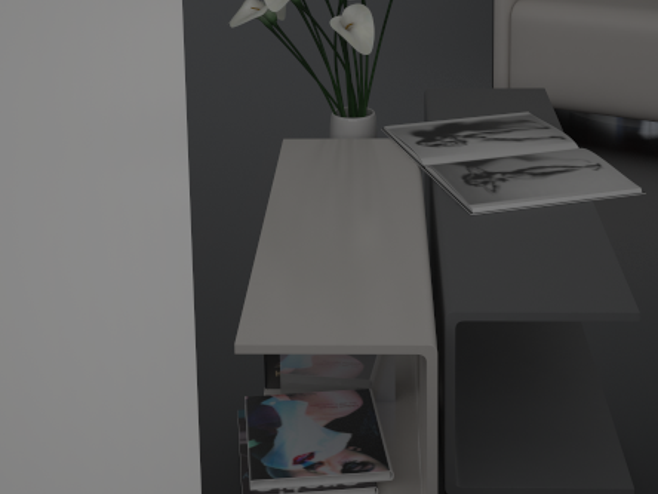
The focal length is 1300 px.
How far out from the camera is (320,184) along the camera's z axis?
2610 mm

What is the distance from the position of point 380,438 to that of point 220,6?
368 centimetres

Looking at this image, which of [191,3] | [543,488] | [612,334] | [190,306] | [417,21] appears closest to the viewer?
[190,306]

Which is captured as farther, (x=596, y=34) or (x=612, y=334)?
(x=596, y=34)

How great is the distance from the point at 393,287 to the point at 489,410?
0.37 m

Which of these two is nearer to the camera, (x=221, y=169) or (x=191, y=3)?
(x=221, y=169)

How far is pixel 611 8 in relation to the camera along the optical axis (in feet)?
12.3

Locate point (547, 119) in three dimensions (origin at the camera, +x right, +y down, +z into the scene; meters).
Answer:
(0.50, -0.29, 2.98)

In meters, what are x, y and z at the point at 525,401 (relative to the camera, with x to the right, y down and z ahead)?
(0.35, 0.27, 2.43)

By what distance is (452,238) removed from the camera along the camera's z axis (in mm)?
2347

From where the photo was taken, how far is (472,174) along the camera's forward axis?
8.54 ft

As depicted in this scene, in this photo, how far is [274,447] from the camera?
2.24 m

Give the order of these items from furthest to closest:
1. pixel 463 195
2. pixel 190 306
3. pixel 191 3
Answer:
pixel 191 3, pixel 463 195, pixel 190 306

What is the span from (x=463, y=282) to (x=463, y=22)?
3.26 m

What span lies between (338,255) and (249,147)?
1.60m

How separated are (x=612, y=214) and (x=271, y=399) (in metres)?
1.27

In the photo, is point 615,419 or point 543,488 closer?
point 543,488

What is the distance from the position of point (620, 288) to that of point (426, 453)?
40 cm

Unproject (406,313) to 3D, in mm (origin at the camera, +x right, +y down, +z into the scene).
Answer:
(120, 99, 2072)

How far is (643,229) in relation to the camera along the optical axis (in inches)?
126

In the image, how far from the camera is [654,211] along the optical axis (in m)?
3.31

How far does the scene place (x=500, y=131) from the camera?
286 cm

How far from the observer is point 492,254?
7.47 feet
